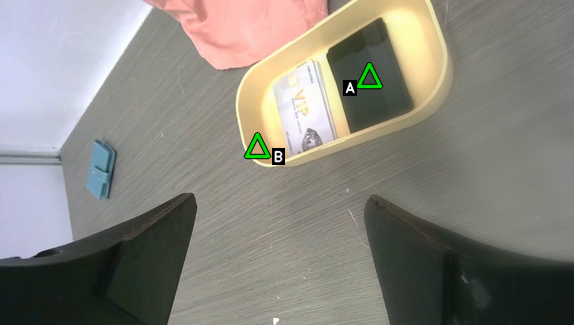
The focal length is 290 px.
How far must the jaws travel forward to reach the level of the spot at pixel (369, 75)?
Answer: 137 mm
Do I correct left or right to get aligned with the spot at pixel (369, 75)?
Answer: right
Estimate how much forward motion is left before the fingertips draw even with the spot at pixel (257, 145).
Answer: 126 mm
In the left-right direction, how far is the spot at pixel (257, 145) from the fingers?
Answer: left 23 mm
